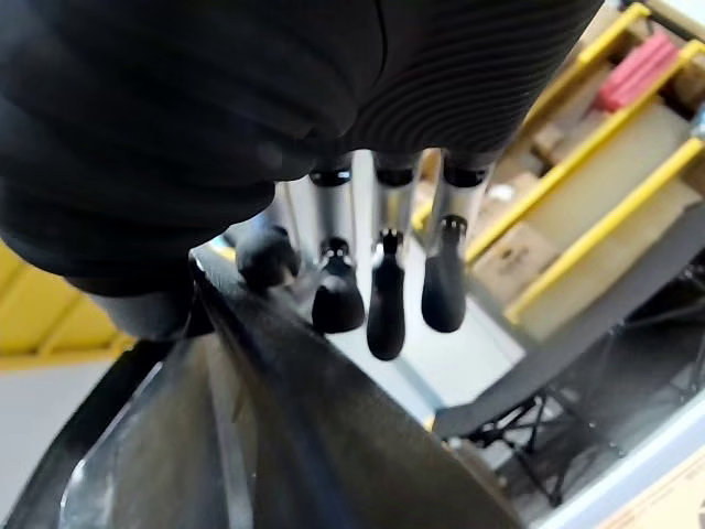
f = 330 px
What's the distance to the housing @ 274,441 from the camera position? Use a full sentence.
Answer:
Seen from the camera, the housing @ 274,441 lies at a depth of 0.06 m.
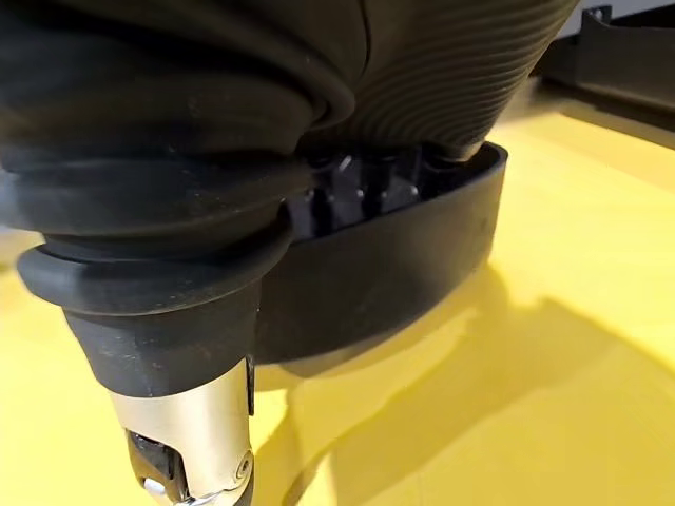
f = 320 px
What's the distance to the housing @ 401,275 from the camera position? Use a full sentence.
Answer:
Seen from the camera, the housing @ 401,275 lies at a depth of 0.11 m.
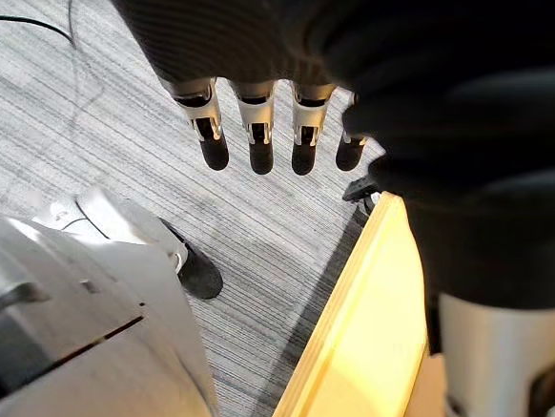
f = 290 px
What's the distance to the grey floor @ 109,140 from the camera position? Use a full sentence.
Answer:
Seen from the camera, the grey floor @ 109,140 lies at a depth of 0.53 m.
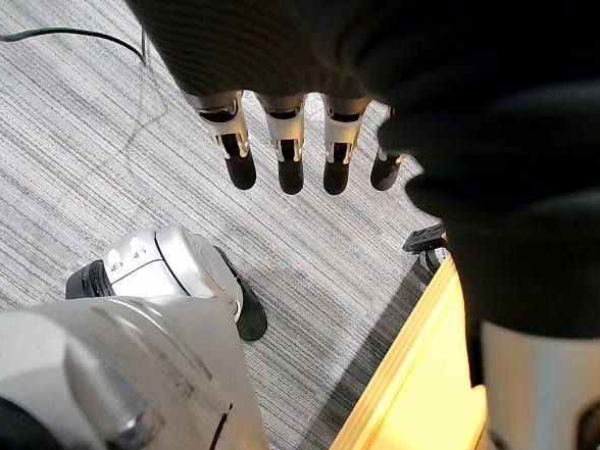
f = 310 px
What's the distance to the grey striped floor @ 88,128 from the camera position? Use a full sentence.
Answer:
Seen from the camera, the grey striped floor @ 88,128 lies at a depth of 0.54 m.
